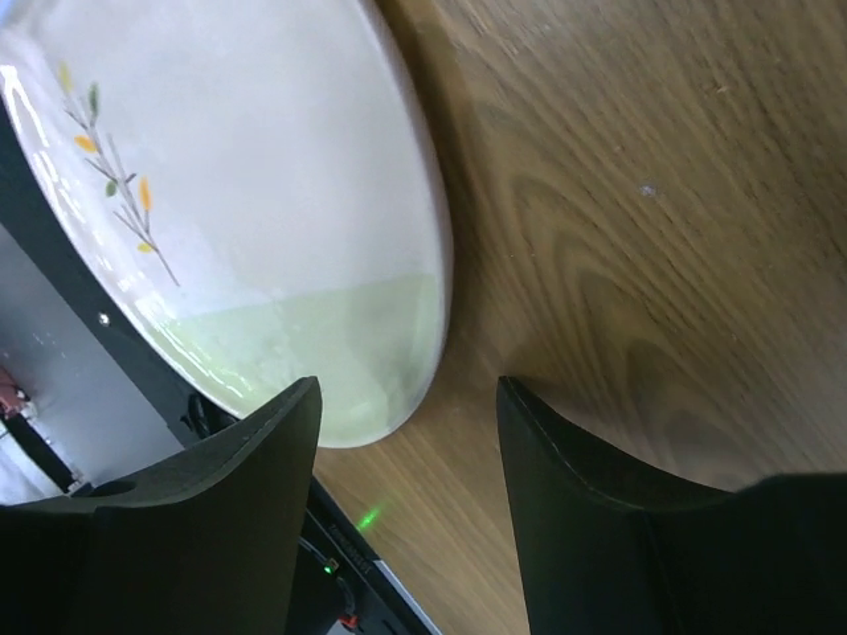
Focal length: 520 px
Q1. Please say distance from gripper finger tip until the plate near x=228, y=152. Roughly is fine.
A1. About 9 cm.

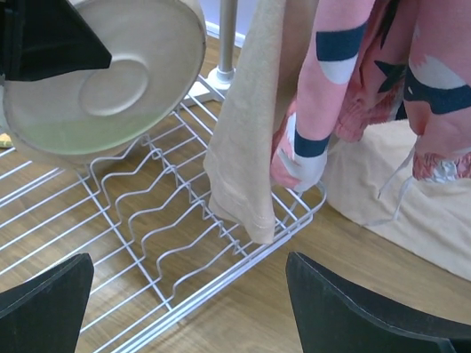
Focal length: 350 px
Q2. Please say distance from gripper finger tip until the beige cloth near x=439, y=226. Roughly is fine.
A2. About 42 cm.

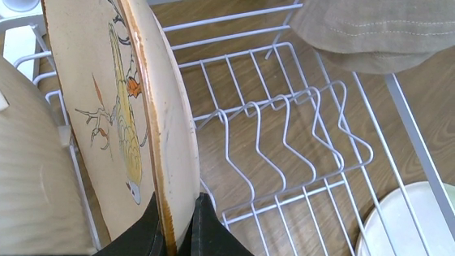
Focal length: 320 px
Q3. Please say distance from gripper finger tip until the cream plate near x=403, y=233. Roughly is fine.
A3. About 32 cm.

